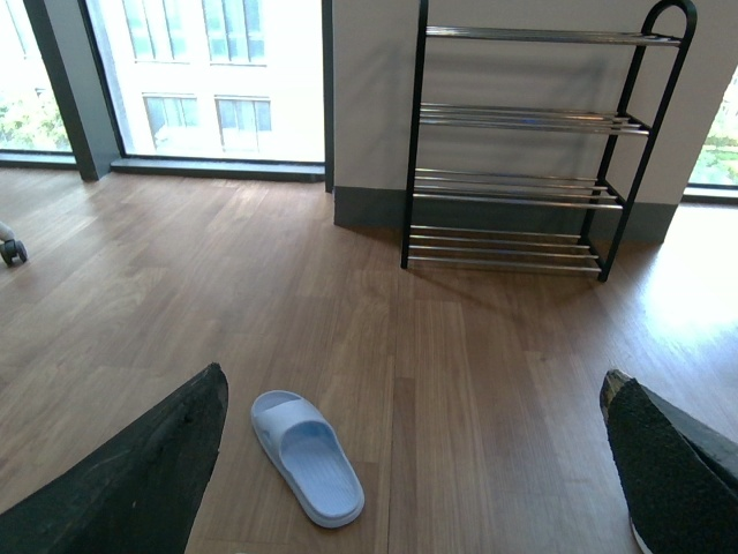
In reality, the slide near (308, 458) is 90mm wide.
